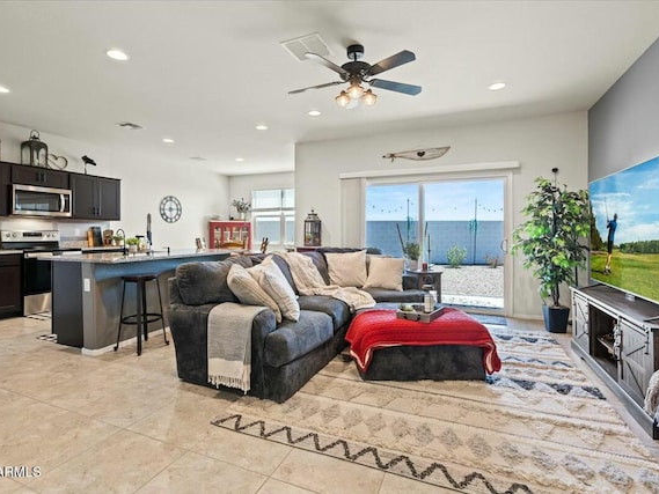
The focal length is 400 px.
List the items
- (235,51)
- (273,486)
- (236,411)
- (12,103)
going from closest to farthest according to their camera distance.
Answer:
(273,486), (236,411), (235,51), (12,103)

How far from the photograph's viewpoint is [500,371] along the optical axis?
3.41 metres

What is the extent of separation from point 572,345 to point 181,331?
12.1 ft

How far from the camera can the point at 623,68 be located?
378 cm

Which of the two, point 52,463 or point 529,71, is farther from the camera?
point 529,71

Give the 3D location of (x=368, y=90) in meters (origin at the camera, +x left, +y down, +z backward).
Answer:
(-0.32, -1.29, -3.33)

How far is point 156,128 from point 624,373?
601 centimetres

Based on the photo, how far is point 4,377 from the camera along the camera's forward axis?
3.30 m

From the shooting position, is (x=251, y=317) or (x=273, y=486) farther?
(x=251, y=317)

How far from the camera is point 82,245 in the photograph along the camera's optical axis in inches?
254

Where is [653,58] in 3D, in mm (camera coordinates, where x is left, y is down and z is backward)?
(-2679, -1560, -3338)

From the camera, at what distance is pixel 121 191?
23.6ft

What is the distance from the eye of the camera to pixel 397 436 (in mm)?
2432

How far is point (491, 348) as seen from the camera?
10.5ft

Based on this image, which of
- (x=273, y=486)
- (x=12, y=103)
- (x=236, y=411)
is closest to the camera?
(x=273, y=486)

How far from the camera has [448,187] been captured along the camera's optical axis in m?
5.88

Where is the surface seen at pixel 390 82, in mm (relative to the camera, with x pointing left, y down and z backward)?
(-504, -1353, -3313)

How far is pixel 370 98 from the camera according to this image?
11.0ft

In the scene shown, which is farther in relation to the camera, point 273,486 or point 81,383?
point 81,383

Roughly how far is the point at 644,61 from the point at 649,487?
132 inches

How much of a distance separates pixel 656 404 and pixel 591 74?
3132mm

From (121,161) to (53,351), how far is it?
4.32 meters

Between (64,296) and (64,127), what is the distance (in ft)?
9.43
